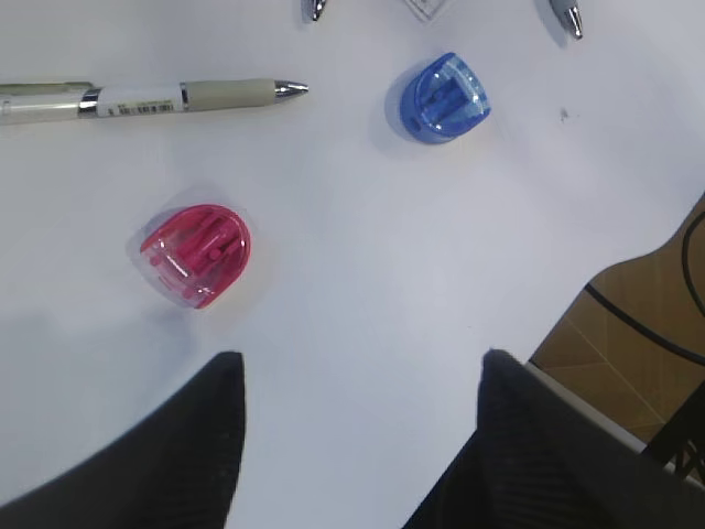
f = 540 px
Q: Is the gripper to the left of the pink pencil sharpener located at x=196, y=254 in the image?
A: Nope
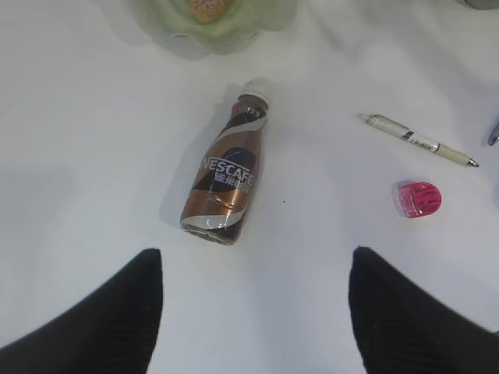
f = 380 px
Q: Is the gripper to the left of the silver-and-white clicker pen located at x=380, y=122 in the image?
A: Yep
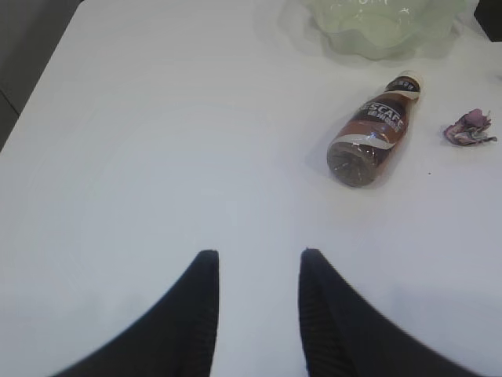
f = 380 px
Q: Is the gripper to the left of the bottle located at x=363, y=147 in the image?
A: Yep
